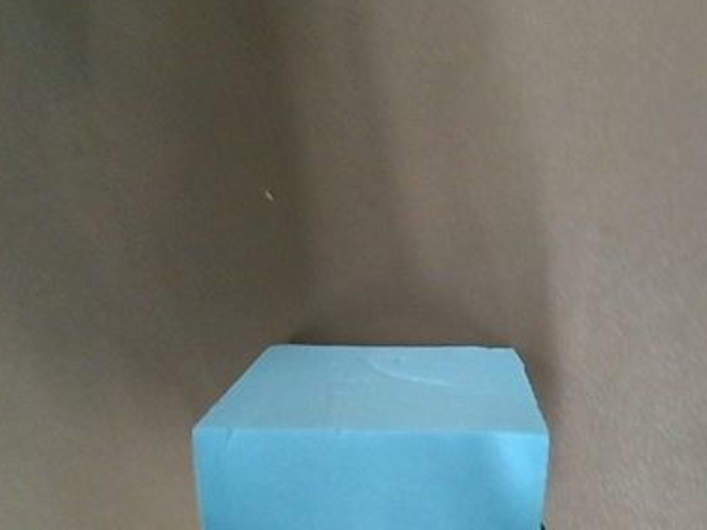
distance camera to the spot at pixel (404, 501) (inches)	4.5
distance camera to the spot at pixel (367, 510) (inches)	4.6
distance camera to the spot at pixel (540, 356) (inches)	6.8
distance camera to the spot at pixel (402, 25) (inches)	6.5
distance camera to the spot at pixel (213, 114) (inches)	6.9
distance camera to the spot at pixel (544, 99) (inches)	6.5
